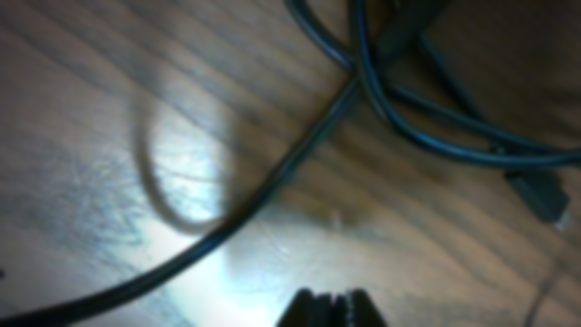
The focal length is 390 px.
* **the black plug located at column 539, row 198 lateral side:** right
